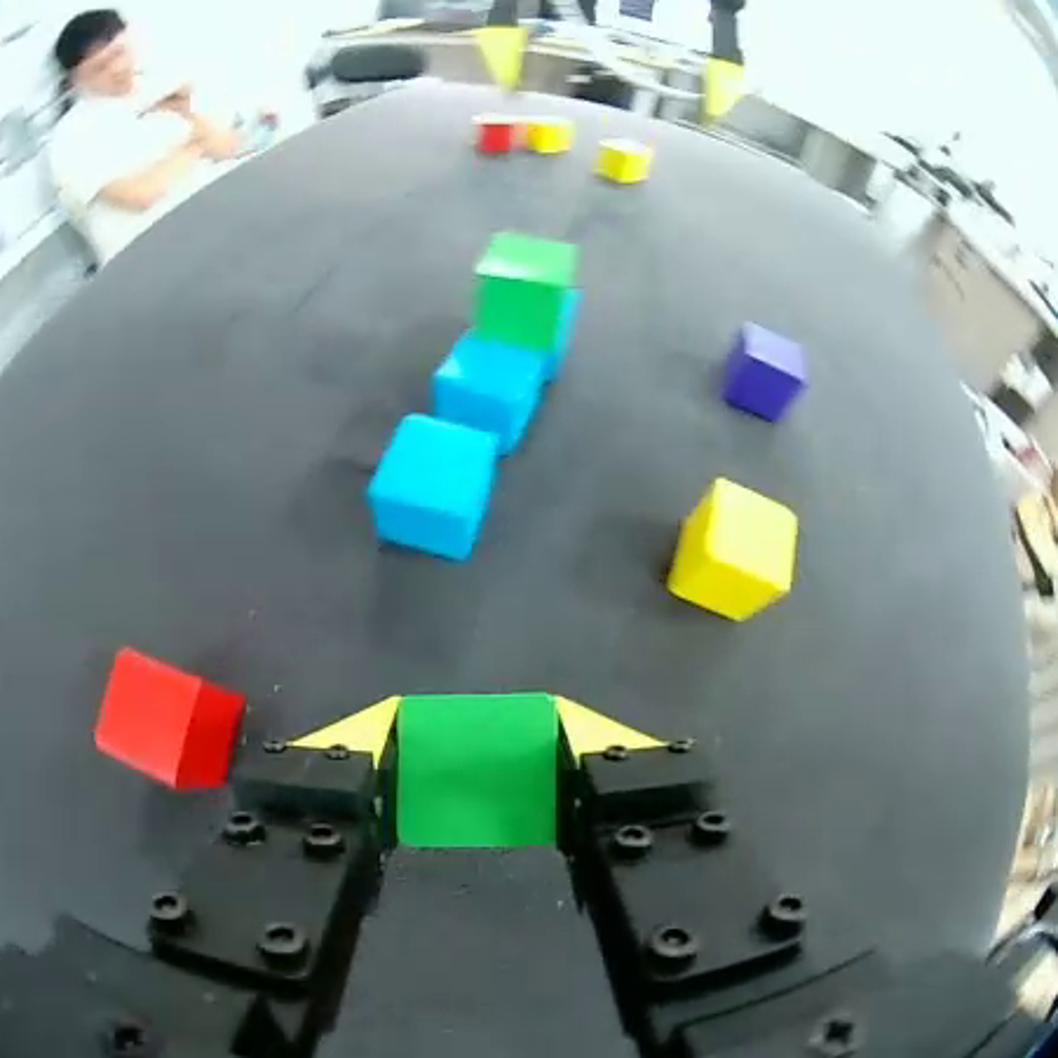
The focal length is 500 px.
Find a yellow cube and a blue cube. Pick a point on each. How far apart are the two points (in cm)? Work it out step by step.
Yellow cube: pixel (737, 552), depth ≈ 13.5 cm
Blue cube: pixel (435, 477), depth ≈ 14.3 cm
Difference in the image plane ≈ 9.4 cm
Depth difference = 14.3 - 13.5 = 0.8 cm
Straight-line distance = sqrt(difference in the image plane^2 + depth difference^2) = sqrt(9.4^2 + 0.8^2) = 9.4 cm
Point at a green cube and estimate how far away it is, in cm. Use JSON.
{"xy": [477, 775], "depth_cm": 8.7}
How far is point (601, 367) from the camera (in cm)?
21.2
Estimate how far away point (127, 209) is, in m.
0.786
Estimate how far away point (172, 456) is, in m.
0.179
